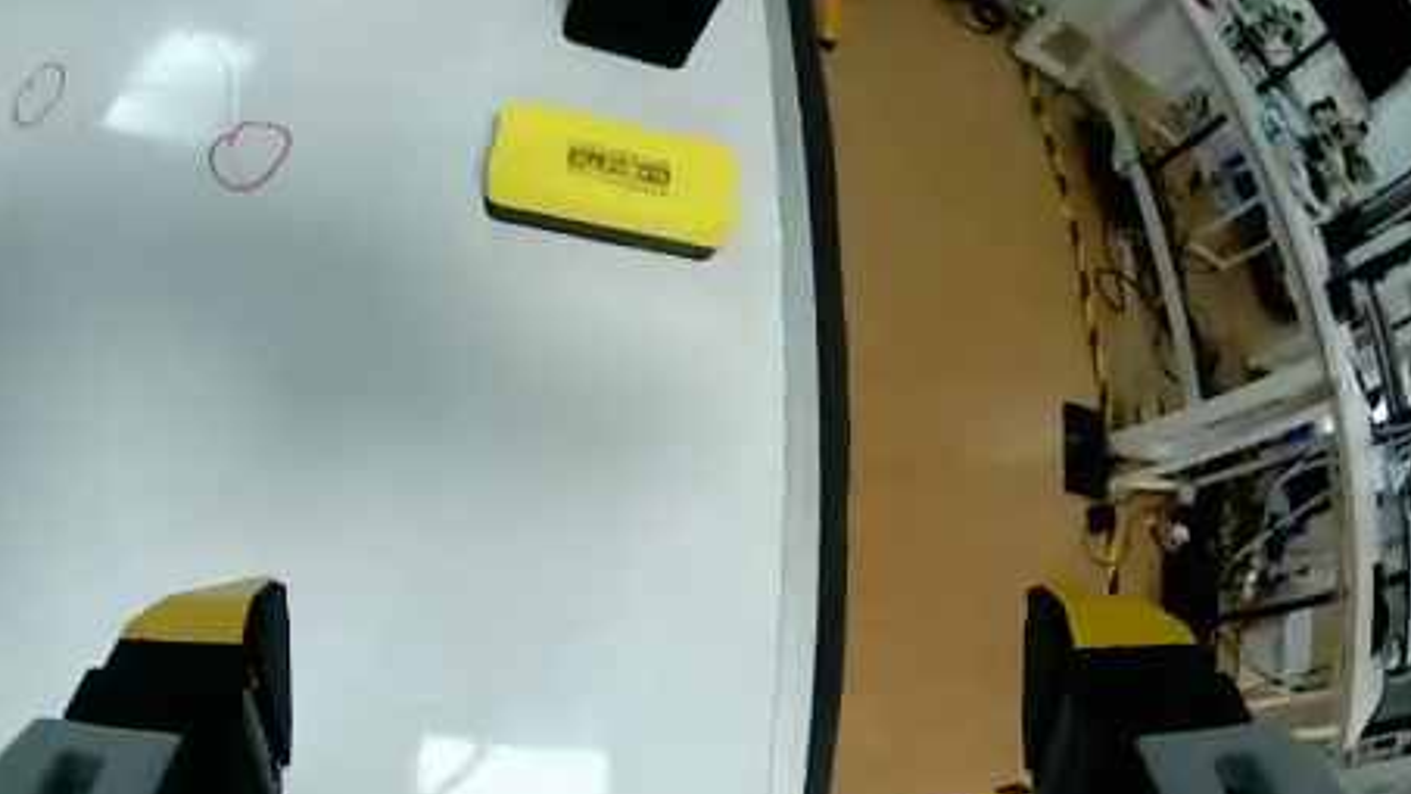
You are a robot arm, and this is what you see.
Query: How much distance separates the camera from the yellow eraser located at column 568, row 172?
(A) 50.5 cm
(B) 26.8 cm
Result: B
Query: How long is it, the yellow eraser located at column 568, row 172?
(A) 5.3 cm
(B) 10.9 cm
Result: B
